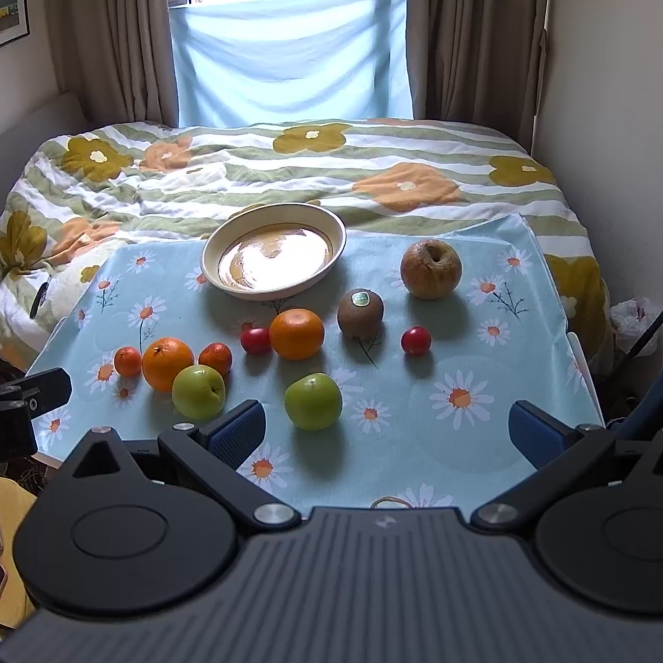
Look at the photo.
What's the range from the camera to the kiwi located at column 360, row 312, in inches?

15.8 inches

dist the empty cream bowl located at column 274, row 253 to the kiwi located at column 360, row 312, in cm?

18.6 centimetres

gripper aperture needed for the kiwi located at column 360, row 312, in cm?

4.8 centimetres

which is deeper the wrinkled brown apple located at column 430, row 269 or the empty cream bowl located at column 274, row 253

The empty cream bowl

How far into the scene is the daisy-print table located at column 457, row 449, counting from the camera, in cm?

33.1 centimetres

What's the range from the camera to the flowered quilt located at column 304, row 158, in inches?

43.8 inches

